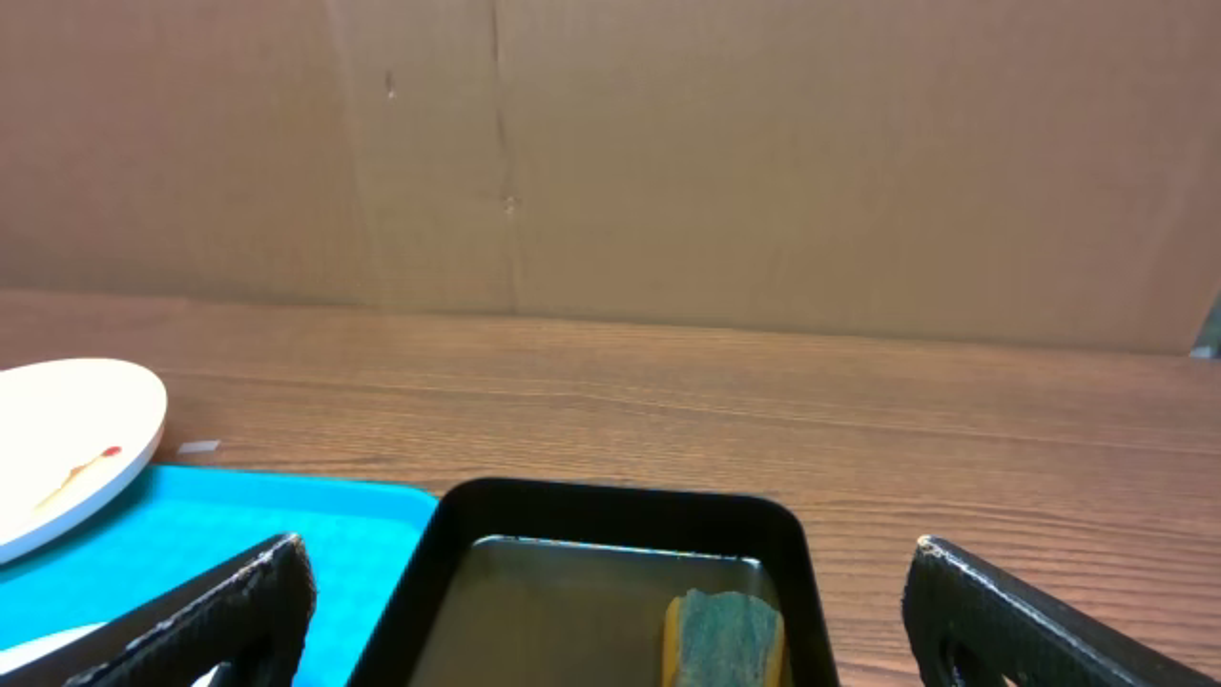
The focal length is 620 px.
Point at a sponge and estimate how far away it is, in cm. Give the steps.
Location: (722, 638)
Opposite edges: (664, 638), (783, 638)
Size in pixels = 783 - 664 = 119 px
True size ≈ 5.1 cm
Distance from the camera = focal length * true size / size in pixels = 620 * 5.1 / 119 = 26.6 cm
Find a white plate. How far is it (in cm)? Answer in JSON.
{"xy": [82, 407], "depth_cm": 42.7}
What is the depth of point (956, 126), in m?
0.532
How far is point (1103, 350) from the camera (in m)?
0.597
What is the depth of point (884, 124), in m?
0.537
